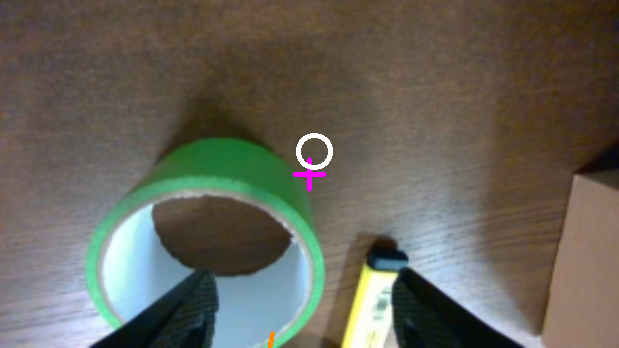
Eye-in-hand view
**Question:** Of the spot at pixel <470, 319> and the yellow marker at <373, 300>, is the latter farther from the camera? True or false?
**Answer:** true

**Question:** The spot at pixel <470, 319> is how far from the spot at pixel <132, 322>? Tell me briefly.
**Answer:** Looks like 6.8 cm.

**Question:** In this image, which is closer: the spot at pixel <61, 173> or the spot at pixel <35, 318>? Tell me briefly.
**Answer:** The spot at pixel <61, 173>, by the look of it.

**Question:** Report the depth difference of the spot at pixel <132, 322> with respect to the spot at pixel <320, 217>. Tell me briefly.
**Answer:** Something like -11.0 cm.

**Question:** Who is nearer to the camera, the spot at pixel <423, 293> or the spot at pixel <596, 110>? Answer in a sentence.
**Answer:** The spot at pixel <423, 293> is closer.

